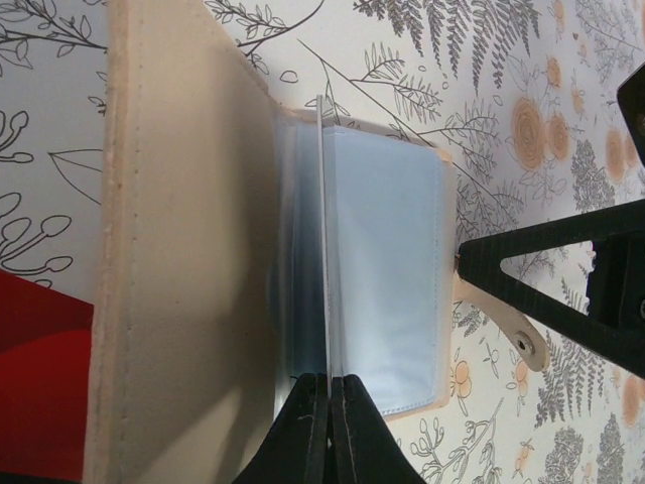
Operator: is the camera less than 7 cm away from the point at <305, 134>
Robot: no
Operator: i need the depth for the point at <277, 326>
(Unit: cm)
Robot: 12.5 cm
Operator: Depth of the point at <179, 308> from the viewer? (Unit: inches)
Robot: 3.5 in
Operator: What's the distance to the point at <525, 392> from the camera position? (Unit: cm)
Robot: 23.3 cm
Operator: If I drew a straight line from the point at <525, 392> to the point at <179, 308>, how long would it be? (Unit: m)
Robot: 0.211 m
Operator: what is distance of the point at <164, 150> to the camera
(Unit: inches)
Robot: 3.3 in
